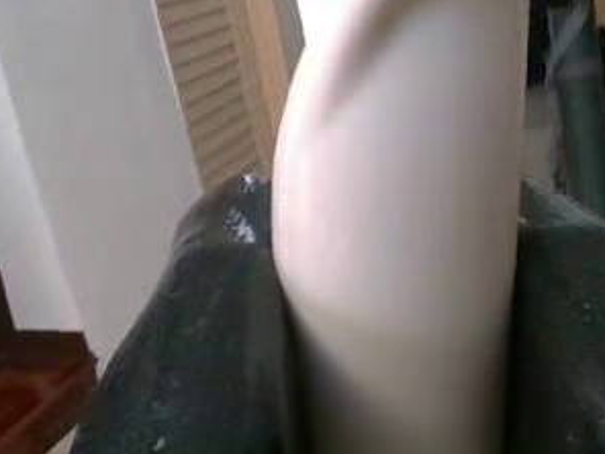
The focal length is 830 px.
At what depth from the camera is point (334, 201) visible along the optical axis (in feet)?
0.205

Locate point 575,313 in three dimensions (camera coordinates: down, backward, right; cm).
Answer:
(0.7, -6.6, 2.2)

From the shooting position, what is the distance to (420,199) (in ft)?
0.202

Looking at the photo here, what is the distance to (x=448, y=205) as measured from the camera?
0.204ft

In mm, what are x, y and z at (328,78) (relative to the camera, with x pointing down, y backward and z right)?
(-11, -60, 2)

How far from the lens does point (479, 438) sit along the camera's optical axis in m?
0.073

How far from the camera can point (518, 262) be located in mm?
73

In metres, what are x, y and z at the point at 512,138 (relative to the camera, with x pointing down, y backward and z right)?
(-0.007, -0.064, 0.016)

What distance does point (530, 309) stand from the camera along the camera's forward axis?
0.069 meters

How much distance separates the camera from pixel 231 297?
6.5 cm

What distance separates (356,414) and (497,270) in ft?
0.056

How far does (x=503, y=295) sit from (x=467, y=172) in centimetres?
1.2

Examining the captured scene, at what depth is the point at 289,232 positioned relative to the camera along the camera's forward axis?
0.066m

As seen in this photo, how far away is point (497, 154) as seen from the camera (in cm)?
6.3
